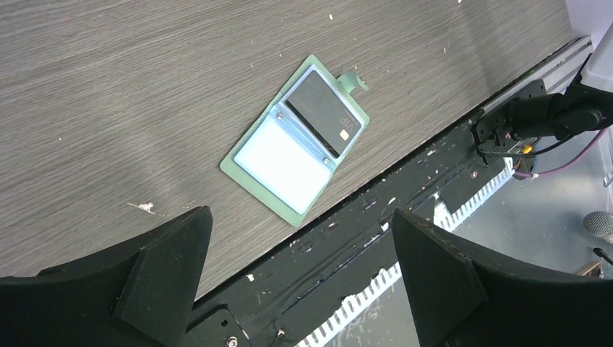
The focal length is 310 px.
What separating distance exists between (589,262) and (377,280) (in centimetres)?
56.0

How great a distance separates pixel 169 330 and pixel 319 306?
10.67 inches

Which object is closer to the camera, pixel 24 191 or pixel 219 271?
pixel 24 191

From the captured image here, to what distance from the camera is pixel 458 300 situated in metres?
0.085

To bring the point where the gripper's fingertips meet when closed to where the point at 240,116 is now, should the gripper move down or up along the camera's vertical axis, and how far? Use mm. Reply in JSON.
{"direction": "up", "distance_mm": 75}

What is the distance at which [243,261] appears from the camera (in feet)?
1.024

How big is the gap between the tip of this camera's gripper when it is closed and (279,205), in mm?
175

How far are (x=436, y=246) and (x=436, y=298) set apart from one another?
0.017 meters

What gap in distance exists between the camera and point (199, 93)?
288mm

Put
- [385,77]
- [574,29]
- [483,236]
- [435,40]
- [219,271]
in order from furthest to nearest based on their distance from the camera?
[574,29] → [483,236] → [435,40] → [385,77] → [219,271]

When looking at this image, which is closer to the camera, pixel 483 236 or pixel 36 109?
pixel 36 109

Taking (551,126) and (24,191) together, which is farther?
(551,126)

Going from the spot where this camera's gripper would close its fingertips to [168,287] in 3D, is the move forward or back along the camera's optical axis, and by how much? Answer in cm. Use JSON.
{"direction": "back", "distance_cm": 4.6}

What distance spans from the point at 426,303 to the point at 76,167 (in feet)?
0.888

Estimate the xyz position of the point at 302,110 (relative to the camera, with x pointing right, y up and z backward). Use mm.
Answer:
(-4, 67, -326)

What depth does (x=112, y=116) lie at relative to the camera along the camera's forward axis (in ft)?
0.845

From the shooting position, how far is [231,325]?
30.3 centimetres

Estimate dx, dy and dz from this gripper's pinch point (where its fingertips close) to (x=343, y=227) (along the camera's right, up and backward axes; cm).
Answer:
(4.7, -4.3, -21.7)

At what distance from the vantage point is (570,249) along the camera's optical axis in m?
0.605

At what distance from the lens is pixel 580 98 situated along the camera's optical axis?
1.257ft

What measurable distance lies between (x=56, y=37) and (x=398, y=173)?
14.45 inches

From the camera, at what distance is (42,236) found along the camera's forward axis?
9.43 inches

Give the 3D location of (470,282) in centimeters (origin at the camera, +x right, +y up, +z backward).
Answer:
(4.2, -2.7, -7.9)

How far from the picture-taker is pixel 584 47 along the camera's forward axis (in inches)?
23.84

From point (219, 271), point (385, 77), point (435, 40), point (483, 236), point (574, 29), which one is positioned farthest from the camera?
point (574, 29)

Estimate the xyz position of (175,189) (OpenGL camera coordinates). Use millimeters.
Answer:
(-119, -14, -281)

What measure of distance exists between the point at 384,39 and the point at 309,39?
10.7 centimetres
